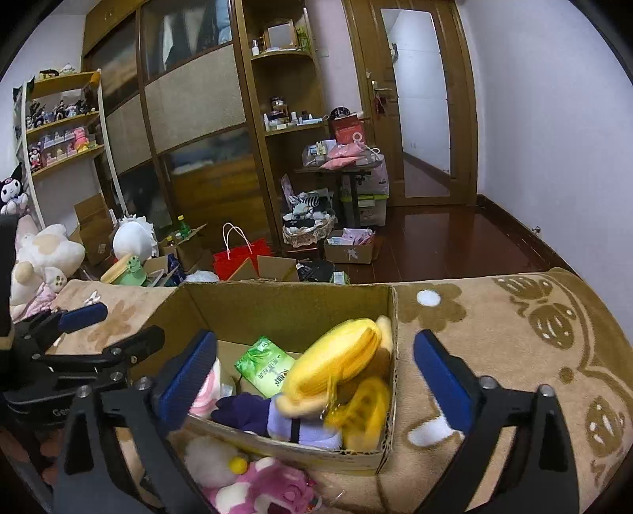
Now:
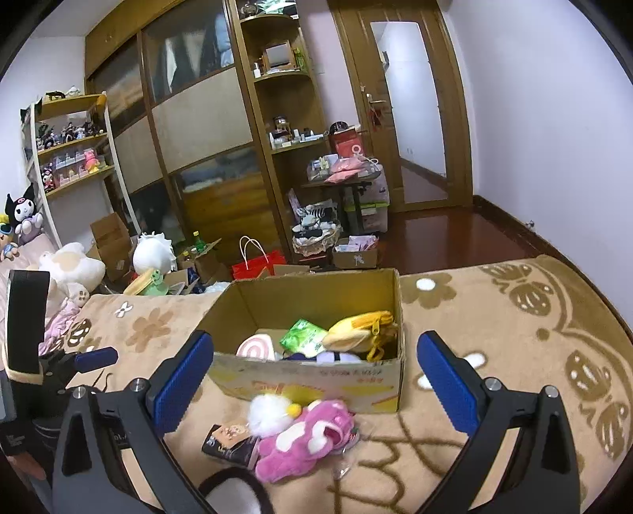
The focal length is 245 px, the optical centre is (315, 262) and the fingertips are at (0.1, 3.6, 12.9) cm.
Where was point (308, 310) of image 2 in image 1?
[274, 326]
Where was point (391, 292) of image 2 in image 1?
[384, 311]
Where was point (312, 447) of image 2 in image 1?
out of view
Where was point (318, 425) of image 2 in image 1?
[261, 499]
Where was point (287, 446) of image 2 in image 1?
[226, 510]
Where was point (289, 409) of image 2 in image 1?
[232, 464]
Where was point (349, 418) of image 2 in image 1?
[306, 489]
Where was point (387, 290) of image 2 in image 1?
[380, 308]
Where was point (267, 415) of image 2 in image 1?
[206, 462]
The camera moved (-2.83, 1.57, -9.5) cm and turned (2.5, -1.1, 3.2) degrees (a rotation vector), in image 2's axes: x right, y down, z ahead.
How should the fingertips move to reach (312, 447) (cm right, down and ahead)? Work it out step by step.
In image 1: out of view, so can't triangulate
Estimated depth ≈ 17.1 cm
Right of the camera ≈ -0.3 cm
Down from the camera ≈ 16.4 cm
From the fingertips = (right, down, depth) - fingertips = (-0.3, 16.4, 17.1) - (0.1, 3.6, 12.9) = (-0.4, 12.8, 4.2) cm
If I closed now, would that point be between the fingertips? no
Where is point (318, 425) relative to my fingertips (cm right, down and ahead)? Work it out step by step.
In image 1: (261, 499)
Lens distortion: too large to triangulate
Estimated depth ≈ 19.5 cm
Right of the camera ≈ 0.2 cm
Down from the camera ≈ 15.5 cm
From the fingertips = (right, down, depth) - fingertips = (0.2, 15.5, 19.5) - (0.1, 3.6, 12.9) = (0.1, 11.9, 6.6) cm
If I closed now, would that point be between the fingertips? no
